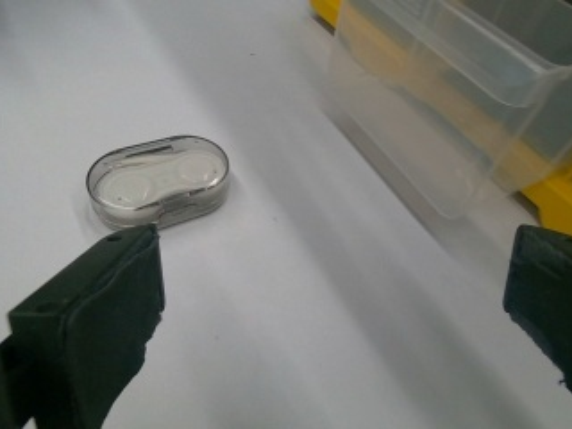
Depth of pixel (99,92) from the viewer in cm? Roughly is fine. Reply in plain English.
The distance from the camera to pixel (99,92) is 24 cm.
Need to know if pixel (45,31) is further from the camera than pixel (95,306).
Yep.
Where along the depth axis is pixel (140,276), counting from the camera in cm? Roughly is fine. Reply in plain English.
The distance from the camera to pixel (140,276) is 8 cm.
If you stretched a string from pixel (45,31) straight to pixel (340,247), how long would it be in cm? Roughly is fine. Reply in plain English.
As the crow flies, pixel (45,31) to pixel (340,247) is 26 cm.
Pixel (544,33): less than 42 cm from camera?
Yep.
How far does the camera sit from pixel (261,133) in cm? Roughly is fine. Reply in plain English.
In camera coordinates, pixel (261,133) has a depth of 24 cm.
